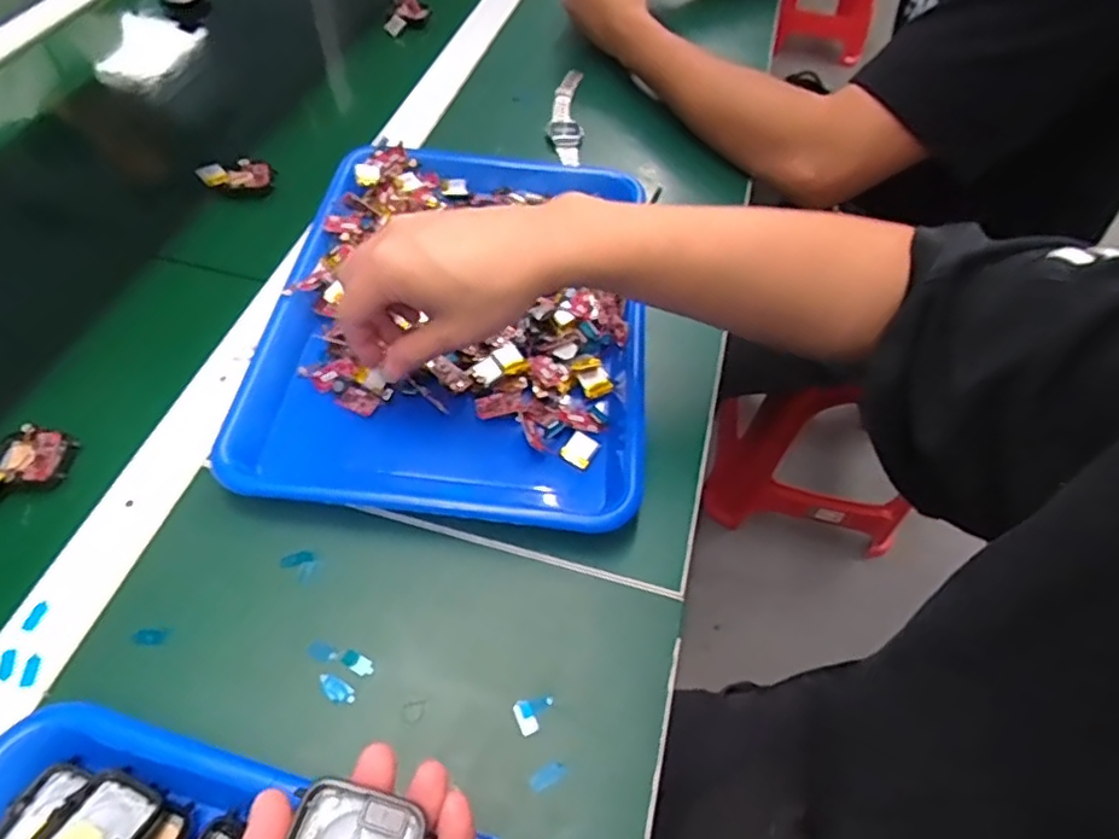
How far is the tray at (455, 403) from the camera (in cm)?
49.3
